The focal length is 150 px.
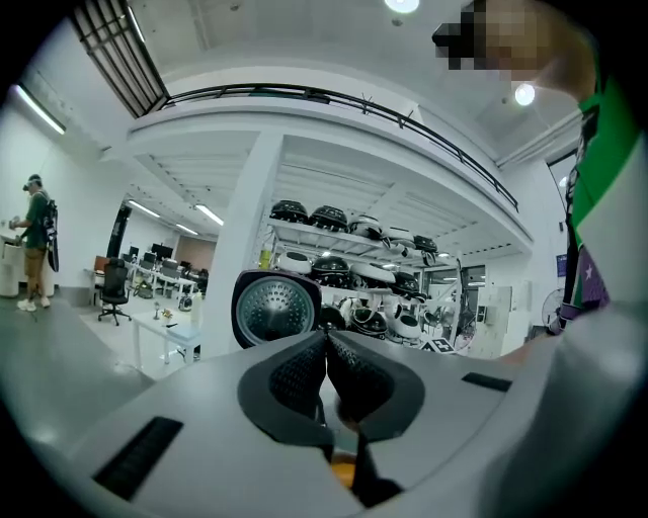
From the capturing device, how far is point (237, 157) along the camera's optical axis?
1.730 metres

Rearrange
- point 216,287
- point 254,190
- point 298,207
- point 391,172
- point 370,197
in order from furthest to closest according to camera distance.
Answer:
point 370,197 > point 391,172 > point 298,207 > point 254,190 > point 216,287

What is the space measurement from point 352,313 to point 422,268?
1.296 meters

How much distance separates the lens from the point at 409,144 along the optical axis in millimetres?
1241

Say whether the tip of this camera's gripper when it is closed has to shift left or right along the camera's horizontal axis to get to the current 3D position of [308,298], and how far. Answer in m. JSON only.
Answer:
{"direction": "left", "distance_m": 0.053}

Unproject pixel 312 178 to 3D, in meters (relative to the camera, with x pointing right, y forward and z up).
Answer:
(-0.162, 2.110, 1.190)

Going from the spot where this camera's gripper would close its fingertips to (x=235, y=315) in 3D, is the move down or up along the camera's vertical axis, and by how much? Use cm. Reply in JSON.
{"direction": "down", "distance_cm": 11.4}

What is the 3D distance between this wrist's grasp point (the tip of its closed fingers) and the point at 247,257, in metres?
1.021

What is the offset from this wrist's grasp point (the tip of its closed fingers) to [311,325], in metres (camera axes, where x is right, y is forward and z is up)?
(-0.045, 0.346, -0.154)

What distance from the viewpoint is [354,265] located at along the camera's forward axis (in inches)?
53.38

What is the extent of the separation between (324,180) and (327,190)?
254 mm

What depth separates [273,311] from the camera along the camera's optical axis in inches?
17.41

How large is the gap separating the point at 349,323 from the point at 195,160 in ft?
10.235

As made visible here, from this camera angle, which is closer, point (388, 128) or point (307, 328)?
point (307, 328)

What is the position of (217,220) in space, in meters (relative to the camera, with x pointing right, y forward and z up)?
(-2.564, 3.227, 0.945)

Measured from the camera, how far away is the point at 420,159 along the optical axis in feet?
4.313

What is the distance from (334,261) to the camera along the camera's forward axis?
47.39 inches

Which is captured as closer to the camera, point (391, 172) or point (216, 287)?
point (216, 287)

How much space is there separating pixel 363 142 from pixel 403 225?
2.306m

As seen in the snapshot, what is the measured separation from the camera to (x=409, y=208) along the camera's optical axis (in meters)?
2.412

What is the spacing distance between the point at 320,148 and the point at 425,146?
114.0 centimetres

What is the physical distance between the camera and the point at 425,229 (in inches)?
118.58

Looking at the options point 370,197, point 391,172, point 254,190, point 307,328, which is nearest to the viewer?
point 307,328

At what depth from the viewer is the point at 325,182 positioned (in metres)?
2.169

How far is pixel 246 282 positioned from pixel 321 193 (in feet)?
7.859

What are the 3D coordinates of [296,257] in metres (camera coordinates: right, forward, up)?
(-0.214, 1.192, 0.012)

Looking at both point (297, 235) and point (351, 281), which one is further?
point (297, 235)
